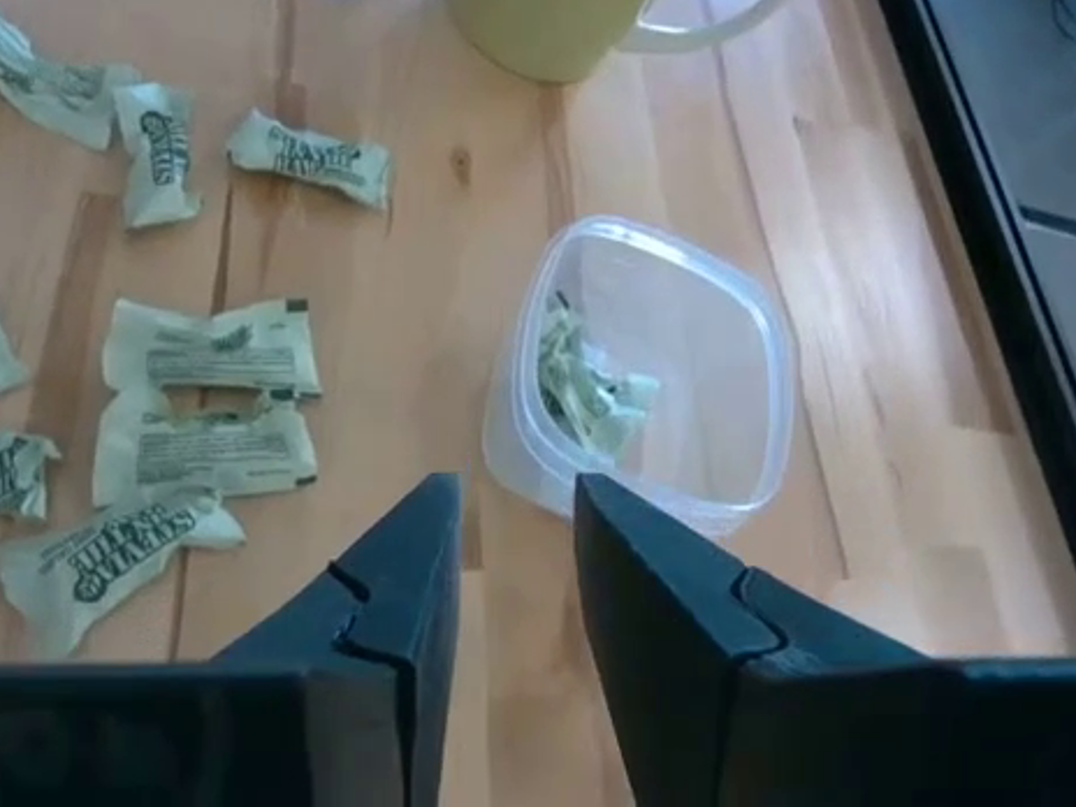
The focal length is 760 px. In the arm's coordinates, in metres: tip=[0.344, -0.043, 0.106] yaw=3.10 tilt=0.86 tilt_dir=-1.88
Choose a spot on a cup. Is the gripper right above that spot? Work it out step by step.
Cup: at (546, 19)
Spot straight below the gripper: (375, 631)
Gap right in the picture: about 0.049 m
Gap up in the picture: about 0.231 m
Picture right, in the arm's axes = (cos(yaw), sin(yaw)) = (cos(3.10), sin(3.10)) = (-0.999, 0.042)
Picture up, in the arm's axes = (-sin(yaw), cos(yaw)) = (-0.042, -0.999)
Move = gap right * picture right + gap up * picture up = 0.049 * (-0.999, 0.042) + 0.231 * (-0.042, -0.999) = (-0.059, -0.229) m
Goal = tip + move = (0.344, -0.043) + (-0.059, -0.229) = (0.285, -0.272) m
Length of the move = sqrt((-0.059)^2 + (-0.229)^2) = 0.236 m
Lined up (within 0.02 m)? 0.236 >= 0.02, so no
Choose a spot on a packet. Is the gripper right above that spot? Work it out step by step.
Packet: at (73, 571)
Spot straight below the gripper: (375, 631)
Gap right in the picture: about -0.078 m
Gap up in the picture: about 0.008 m
Picture right, in the arm's axes = (cos(yaw), sin(yaw)) = (cos(3.10), sin(3.10)) = (-0.999, 0.042)
Picture up, in the arm's axes = (-sin(yaw), cos(yaw)) = (-0.042, -0.999)
Move = gap right * picture right + gap up * picture up = -0.078 * (-0.999, 0.042) + 0.008 * (-0.042, -0.999) = (0.078, -0.011) m
Goal = tip + move = (0.344, -0.043) + (0.078, -0.011) = (0.422, -0.054) m
Length of the move = sqrt(0.078^2 + (-0.011)^2) = 0.079 m
Lined up (within 0.02 m)? 0.079 >= 0.02, so no
